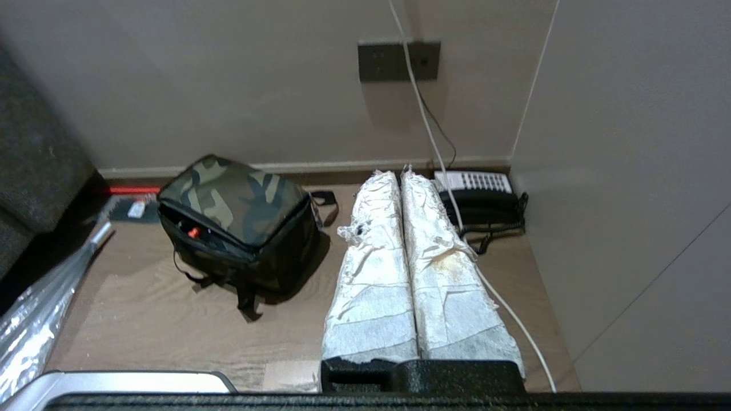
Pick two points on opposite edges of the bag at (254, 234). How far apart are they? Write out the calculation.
Actual span ~ 36.3 cm
Edge pixels: (182, 171), (299, 273)
Span in pixels = sqrt((299 - 182)**2 + (273 - 171)**2) = 155 px
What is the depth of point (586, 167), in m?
0.638
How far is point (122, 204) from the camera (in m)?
1.040
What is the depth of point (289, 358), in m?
0.740
